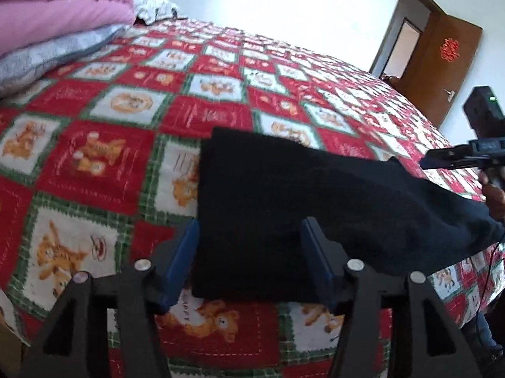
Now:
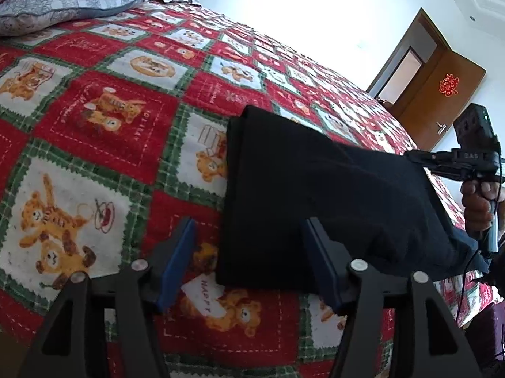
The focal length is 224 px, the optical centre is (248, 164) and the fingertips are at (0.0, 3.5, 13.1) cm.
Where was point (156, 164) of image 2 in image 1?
[137, 197]
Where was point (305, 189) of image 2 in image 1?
[276, 204]
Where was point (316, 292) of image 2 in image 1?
[302, 297]
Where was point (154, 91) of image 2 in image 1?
[133, 127]
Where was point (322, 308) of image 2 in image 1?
[305, 313]
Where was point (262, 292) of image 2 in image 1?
[239, 302]
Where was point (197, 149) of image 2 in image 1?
[173, 177]
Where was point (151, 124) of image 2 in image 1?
[130, 161]
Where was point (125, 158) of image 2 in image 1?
[111, 197]
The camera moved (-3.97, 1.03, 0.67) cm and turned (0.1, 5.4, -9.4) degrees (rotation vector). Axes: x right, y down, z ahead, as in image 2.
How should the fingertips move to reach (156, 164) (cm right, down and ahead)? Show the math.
Same point in image 1: (137, 197)
Lens distortion: too large to triangulate
Estimated depth ≈ 13.3 cm
Right of the camera ≈ -5.7 cm
Down from the camera ≈ 0.0 cm
From the fingertips = (right, down, depth) - fingertips = (-5.7, 0.0, 13.3) - (0.0, 3.5, 13.1) = (-5.7, -3.5, 0.2) cm
Between the fingers? no
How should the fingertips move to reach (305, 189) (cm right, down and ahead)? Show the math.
Same point in image 1: (276, 204)
Lens distortion: small
Corrected for the turn = (276, 204) rotated by (-0.1, -5.4, 9.4) degrees = (248, 206)
Shift in x = 248 - 305 = -57 px
Pixels from centre = 248 - 248 = 0 px
Depth = (focal length * move right - pixels from centre * move ahead) / shift = (224 * (-3.97) - 0 * 0.67) / (-57) = (-889.28 - 0) / (-57) = -889.28 / (-57) = 15.6 cm
Right of the camera = (x - centre x) * depth / focal length = (305 - 248) * 15.6 / 224 = 4.0 cm
Down from the camera = (y - centre y) * depth / focal length = (189 - 164) * 15.6 / 224 = 1.7 cm
From the fingertips = (right, down, depth) - fingertips = (4.0, 1.7, 15.6) - (0.0, 3.5, 13.1) = (4.0, -1.8, 2.5) cm
Between the fingers? no
